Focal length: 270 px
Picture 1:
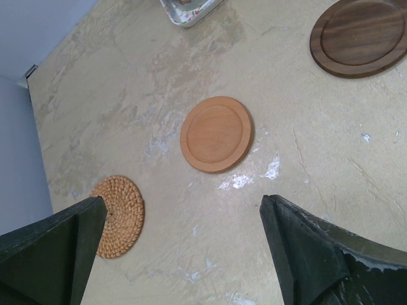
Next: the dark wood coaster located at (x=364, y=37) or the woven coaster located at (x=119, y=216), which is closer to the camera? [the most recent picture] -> the dark wood coaster
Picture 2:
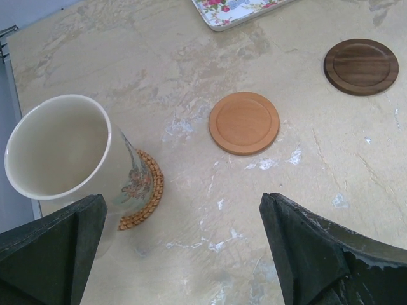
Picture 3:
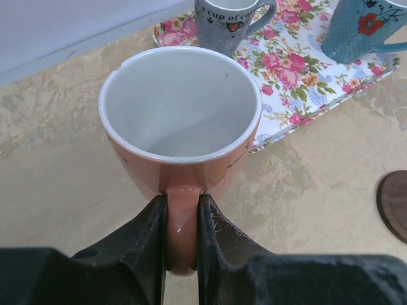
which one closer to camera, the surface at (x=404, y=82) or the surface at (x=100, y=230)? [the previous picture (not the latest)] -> the surface at (x=100, y=230)
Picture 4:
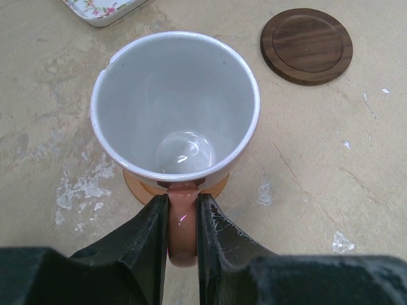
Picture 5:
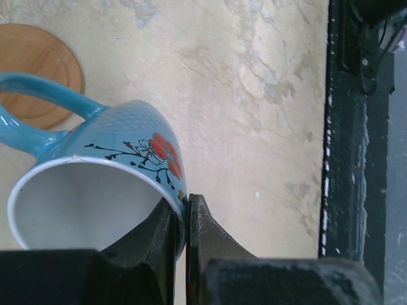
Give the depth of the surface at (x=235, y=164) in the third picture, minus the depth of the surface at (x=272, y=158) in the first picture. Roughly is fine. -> -0.14m
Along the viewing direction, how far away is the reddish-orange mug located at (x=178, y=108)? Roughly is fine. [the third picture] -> 0.18m
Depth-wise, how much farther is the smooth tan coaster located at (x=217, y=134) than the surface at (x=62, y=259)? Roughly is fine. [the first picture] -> 0.21m
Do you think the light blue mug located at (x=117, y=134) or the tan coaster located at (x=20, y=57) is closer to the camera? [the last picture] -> the light blue mug
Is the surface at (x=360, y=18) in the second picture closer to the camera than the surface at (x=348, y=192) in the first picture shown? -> no
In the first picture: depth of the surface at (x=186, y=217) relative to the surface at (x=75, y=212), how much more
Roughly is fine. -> 0.20m
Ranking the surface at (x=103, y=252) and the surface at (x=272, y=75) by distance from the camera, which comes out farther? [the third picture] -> the surface at (x=272, y=75)
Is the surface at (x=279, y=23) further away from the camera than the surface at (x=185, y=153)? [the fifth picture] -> yes
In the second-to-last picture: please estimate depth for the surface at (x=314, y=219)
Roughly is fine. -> 0.22m
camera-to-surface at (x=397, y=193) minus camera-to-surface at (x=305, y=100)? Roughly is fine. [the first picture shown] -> -0.05m
